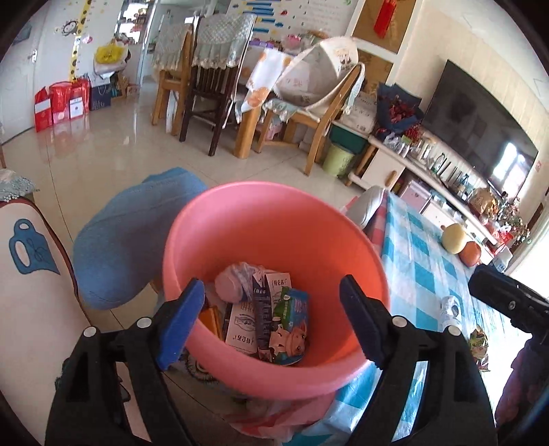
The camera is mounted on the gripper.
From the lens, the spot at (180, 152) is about 1.26 m away.
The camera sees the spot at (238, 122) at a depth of 1.23 m.
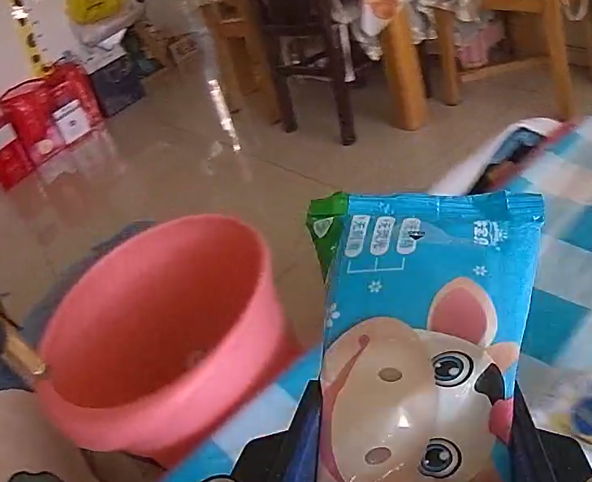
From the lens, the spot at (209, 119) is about 2.25 m away.
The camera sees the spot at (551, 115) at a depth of 1.38 m.
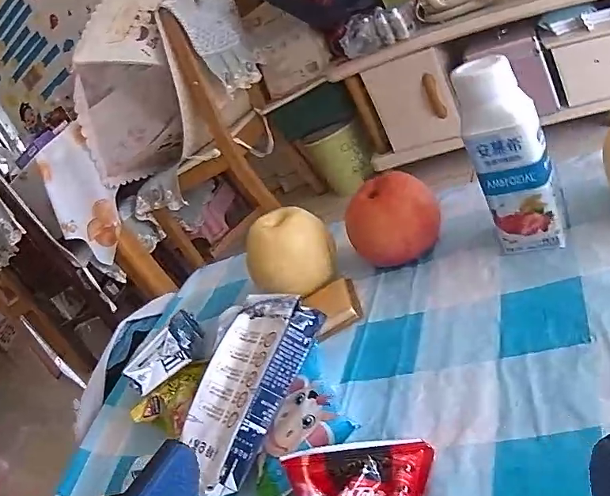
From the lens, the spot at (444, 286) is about 0.34 m away.
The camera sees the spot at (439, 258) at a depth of 0.37 m.
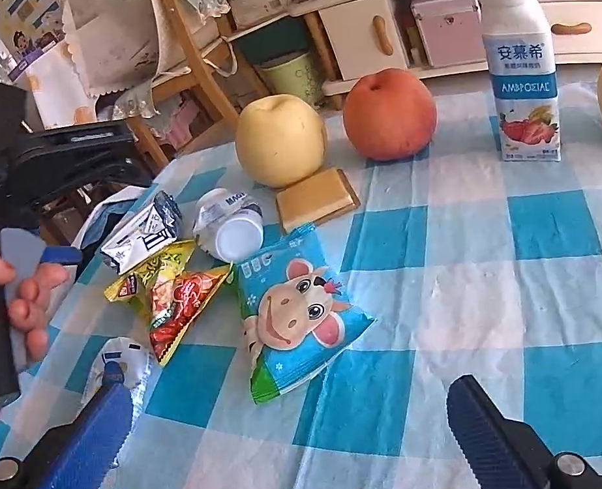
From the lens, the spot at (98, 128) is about 0.22 m away.
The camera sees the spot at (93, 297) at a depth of 0.36 m.
